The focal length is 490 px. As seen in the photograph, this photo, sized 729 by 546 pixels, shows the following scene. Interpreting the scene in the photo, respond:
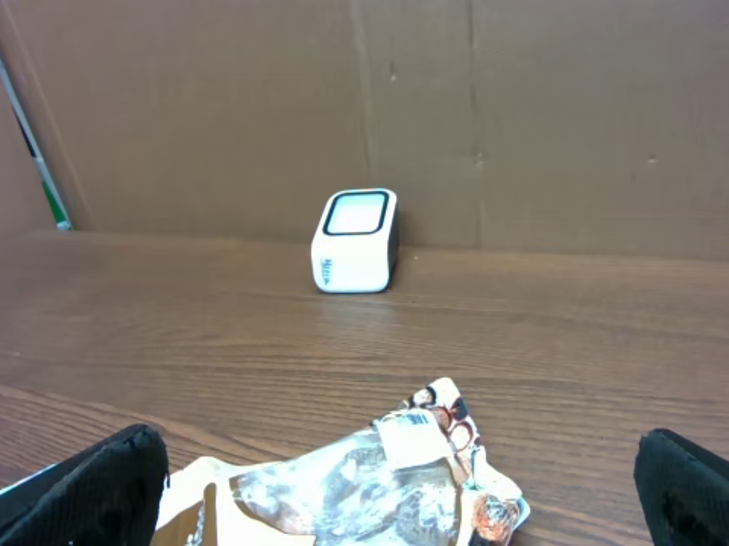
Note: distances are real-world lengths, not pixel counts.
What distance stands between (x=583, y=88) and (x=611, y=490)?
407 millimetres

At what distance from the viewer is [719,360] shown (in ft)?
1.217

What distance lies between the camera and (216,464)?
0.336 meters

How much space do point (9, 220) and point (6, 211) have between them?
0.018 m

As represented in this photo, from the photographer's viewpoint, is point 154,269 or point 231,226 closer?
point 154,269

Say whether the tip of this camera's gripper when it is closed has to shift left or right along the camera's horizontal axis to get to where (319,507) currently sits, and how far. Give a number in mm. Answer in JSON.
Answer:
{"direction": "left", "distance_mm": 33}

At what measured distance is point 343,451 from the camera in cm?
32.0

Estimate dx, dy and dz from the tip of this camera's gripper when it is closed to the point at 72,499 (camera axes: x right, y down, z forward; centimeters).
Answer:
(-4.9, -0.2, -2.2)

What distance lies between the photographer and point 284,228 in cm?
78.2

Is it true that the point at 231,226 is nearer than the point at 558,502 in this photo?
No

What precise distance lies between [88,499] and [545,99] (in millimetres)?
561

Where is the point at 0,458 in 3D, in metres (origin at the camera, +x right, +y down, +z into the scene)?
(-0.278, 0.143, 0.400)

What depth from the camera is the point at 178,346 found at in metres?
0.516

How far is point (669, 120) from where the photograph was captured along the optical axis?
48.4cm

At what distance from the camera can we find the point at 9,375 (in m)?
0.515

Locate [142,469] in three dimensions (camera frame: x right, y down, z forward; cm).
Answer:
(-3.9, 3.5, 9.1)

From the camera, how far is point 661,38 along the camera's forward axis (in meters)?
0.458

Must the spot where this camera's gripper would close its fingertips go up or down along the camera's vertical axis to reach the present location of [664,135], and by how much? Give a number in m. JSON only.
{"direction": "up", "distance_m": 0.180}

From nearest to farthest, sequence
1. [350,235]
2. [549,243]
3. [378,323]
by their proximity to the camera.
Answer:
[378,323], [350,235], [549,243]

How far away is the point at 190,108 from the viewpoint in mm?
767

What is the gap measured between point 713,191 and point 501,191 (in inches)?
8.94

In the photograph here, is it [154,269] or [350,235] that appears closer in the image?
[350,235]

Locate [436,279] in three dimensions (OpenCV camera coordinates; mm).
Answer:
(86, 8, 575)

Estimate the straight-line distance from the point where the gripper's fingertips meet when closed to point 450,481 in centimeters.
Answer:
20.3

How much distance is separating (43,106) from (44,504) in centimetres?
106.3

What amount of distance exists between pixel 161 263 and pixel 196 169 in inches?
6.68

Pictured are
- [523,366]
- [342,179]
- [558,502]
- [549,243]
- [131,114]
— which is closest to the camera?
[558,502]
